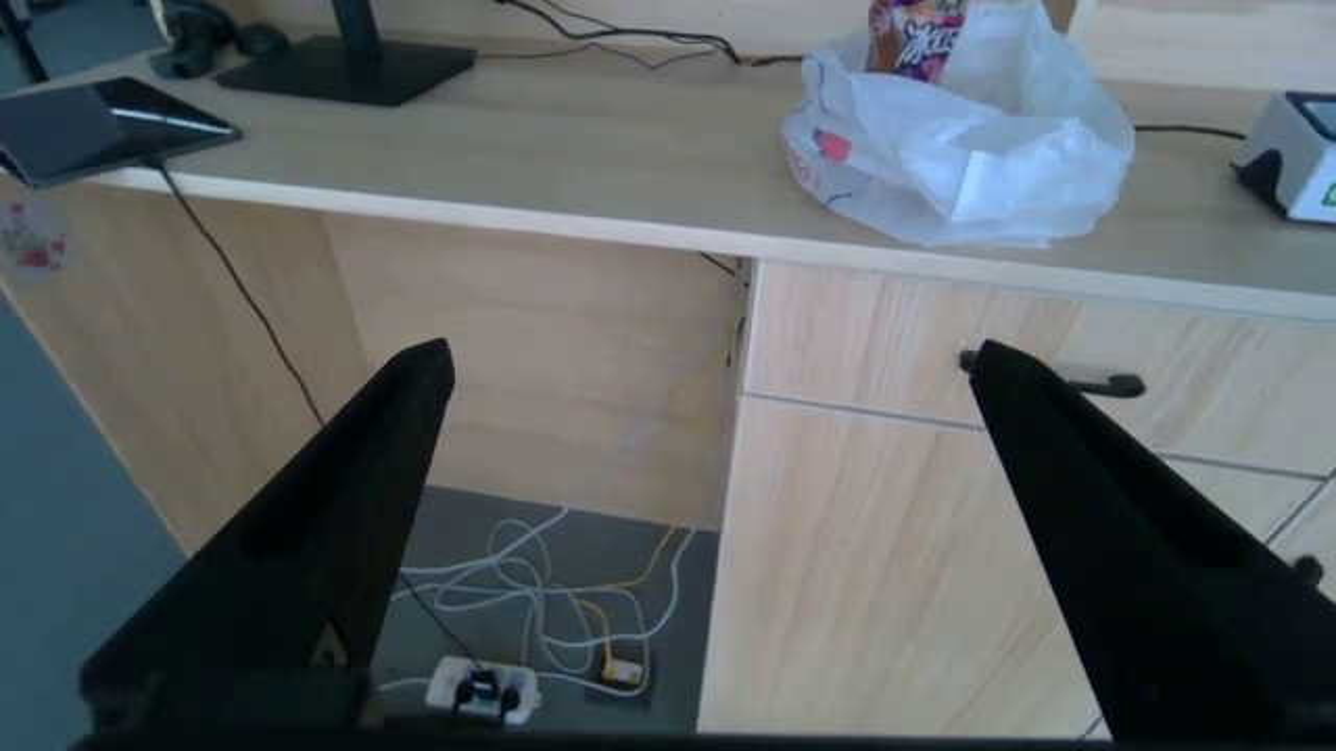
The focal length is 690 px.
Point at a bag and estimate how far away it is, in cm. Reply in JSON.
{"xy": [961, 136], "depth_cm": 37.4}
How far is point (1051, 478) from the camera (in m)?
0.11
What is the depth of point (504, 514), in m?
1.31
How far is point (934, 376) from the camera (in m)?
0.49
